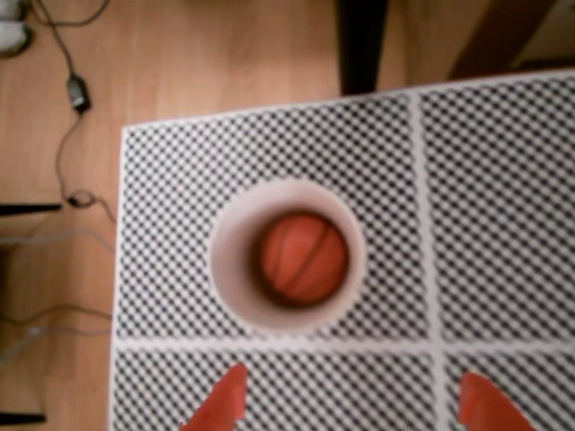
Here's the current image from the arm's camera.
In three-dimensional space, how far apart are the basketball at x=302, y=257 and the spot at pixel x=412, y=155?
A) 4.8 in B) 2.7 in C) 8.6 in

A)

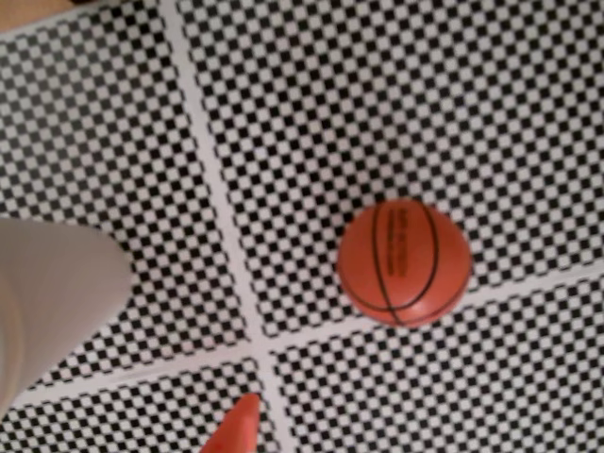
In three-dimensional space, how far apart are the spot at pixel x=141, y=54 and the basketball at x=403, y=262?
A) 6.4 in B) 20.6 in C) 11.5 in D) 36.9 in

A)

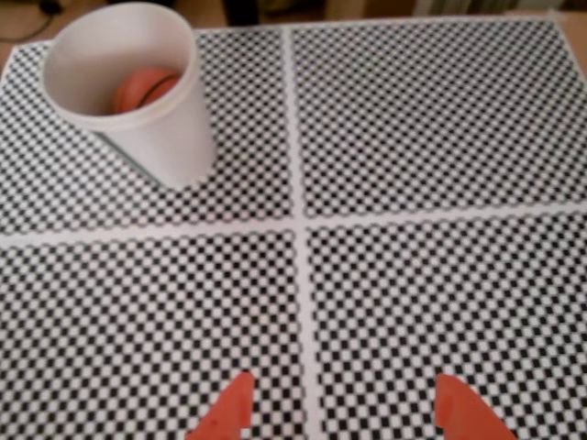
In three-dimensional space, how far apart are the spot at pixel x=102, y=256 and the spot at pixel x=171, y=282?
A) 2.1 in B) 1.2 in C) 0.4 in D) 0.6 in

A)

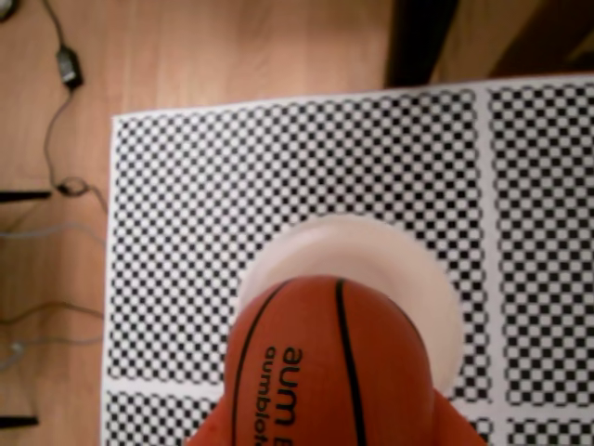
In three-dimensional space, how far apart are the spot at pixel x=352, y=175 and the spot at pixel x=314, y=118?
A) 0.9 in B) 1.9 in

B)

